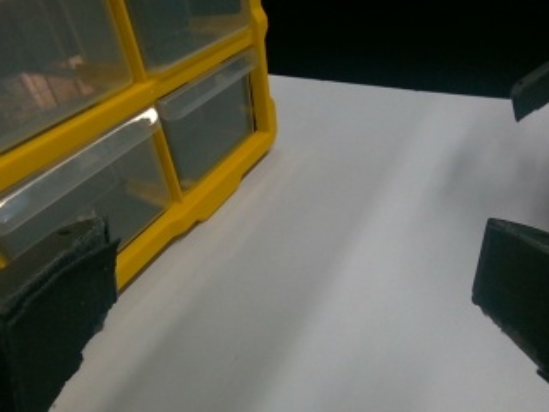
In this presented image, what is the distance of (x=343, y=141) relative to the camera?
0.384m

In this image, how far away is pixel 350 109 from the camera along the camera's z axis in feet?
1.433

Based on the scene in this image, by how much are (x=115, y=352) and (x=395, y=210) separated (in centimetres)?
22.4

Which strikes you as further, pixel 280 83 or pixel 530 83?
pixel 280 83

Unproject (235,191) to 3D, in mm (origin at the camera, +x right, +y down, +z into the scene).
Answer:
(-35, -13, 335)

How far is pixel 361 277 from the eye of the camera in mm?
251

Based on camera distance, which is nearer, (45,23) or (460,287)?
(45,23)

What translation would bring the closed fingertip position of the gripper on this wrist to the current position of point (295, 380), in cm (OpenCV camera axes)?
(0.6, 8.7, 8.7)

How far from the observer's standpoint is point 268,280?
25.5cm

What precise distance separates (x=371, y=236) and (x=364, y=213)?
2.5cm

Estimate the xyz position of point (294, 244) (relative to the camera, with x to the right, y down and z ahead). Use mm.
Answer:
(15, 29, 279)

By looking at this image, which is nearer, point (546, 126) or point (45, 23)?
point (45, 23)

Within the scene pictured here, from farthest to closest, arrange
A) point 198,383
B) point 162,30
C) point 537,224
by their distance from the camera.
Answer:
point 537,224
point 162,30
point 198,383

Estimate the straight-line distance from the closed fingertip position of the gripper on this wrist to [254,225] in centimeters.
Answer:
18.6

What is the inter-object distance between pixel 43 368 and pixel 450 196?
1.004ft

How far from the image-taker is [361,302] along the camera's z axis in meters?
0.236

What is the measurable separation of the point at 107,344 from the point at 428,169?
0.290 m

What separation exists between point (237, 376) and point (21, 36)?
20.2 cm

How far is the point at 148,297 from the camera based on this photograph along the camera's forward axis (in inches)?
9.85

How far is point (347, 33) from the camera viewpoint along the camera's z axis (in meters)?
0.457

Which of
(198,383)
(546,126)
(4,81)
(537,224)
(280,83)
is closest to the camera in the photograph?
(4,81)

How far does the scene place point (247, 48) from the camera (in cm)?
30.7

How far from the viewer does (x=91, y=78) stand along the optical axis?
20.1cm

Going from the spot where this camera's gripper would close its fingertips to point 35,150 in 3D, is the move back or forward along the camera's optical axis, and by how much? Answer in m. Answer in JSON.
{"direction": "forward", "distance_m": 0.062}

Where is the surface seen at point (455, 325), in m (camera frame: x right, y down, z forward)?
(0.105, 0.069, 0.219)

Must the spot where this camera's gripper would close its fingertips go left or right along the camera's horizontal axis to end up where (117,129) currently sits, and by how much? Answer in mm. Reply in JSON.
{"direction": "left", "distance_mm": 97}

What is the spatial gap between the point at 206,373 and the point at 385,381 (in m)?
0.097
